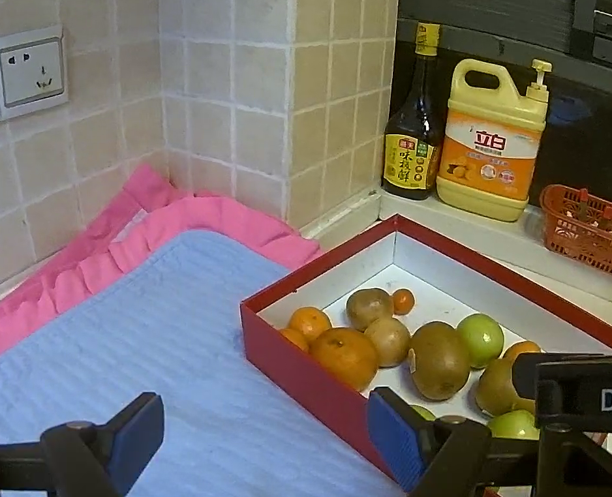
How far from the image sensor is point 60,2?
41.5 centimetres

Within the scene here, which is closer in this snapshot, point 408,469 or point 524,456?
point 524,456

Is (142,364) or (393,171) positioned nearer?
(142,364)

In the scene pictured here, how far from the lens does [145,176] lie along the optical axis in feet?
1.922

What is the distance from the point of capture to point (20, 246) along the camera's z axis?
0.469 meters

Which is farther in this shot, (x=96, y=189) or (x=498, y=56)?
(x=498, y=56)

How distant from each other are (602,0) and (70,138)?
2.320ft

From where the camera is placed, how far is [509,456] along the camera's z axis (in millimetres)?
88

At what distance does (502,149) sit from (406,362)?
37.3 cm

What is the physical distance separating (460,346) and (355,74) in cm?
36.6

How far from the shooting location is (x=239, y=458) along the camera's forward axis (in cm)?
34.2

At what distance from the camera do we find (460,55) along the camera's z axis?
0.655 metres

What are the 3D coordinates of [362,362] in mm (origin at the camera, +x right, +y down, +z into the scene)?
(47, 93, 391)

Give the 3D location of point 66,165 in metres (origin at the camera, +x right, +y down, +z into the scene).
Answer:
(-0.264, -0.097, 0.495)

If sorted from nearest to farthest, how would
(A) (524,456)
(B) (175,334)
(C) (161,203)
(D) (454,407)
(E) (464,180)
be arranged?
(A) (524,456), (D) (454,407), (B) (175,334), (C) (161,203), (E) (464,180)

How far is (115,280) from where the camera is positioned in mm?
519

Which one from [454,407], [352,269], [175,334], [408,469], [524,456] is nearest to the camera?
[524,456]

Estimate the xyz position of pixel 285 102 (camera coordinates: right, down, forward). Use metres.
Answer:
(-0.020, -0.155, 0.502)

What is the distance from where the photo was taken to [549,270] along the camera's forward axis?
2.129ft

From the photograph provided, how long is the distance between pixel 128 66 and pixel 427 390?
47.5 cm

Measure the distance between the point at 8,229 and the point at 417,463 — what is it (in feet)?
1.611

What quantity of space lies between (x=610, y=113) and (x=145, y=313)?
0.670 meters

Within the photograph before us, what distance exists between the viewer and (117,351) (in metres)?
0.430
